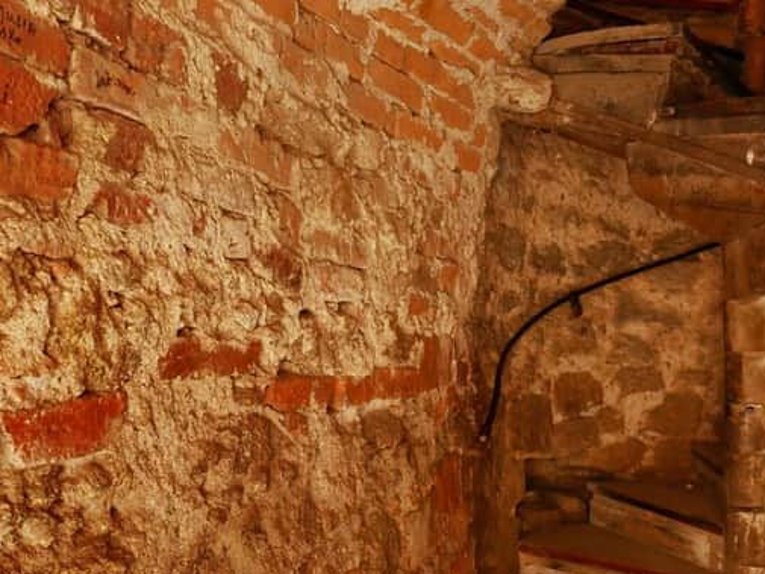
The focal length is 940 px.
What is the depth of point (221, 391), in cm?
139.6
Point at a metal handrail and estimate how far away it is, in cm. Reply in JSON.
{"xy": [577, 312], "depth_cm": 289.7}
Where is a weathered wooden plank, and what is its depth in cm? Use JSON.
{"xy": [747, 173], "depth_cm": 218.0}
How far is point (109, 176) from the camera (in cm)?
122.1
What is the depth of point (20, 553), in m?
1.12
